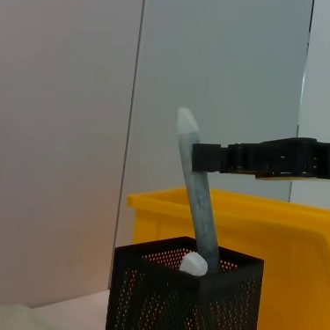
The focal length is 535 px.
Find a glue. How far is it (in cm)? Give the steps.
Location: (195, 263)
Opposite edges: (182, 259), (206, 268)
Size in the image = √((206 − 182)² + (268 − 259)²) = 26 px
Actual size ≈ 1.5 cm
Distance = focal length × actual size / size in the image = 535 × 1.5 / 26 = 30.9 cm
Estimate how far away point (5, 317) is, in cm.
35.6
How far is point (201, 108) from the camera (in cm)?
71.3
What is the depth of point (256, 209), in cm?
58.4
